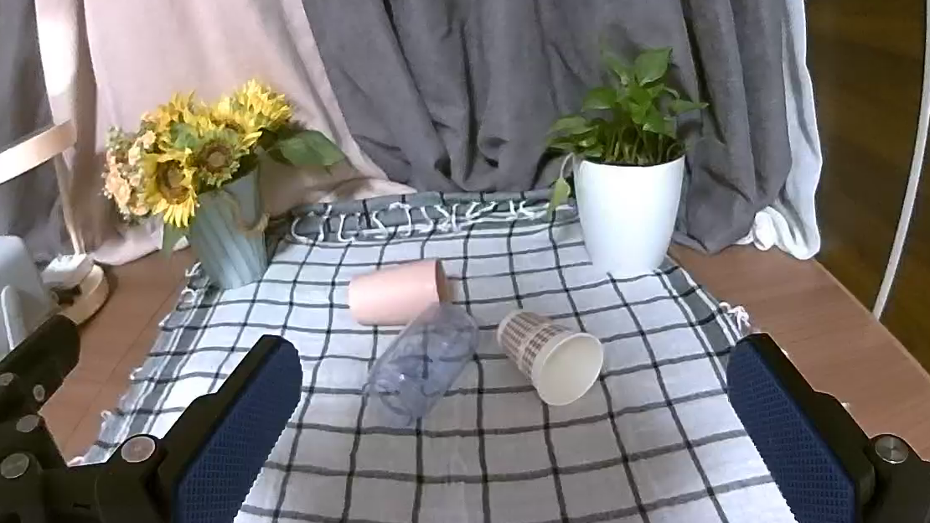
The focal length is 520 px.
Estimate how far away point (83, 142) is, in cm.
67.7
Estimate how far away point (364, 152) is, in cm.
81.5
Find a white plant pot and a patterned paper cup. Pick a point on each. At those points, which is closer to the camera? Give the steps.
White plant pot: pixel (627, 213), depth ≈ 59.5 cm
Patterned paper cup: pixel (552, 353), depth ≈ 42.9 cm
Compare the depths: 42.9 < 59.5
Closer to the camera: patterned paper cup
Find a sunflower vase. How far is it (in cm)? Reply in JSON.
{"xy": [229, 240], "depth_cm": 62.3}
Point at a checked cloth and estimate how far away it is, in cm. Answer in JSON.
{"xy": [472, 502], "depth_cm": 35.3}
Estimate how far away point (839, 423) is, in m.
0.07
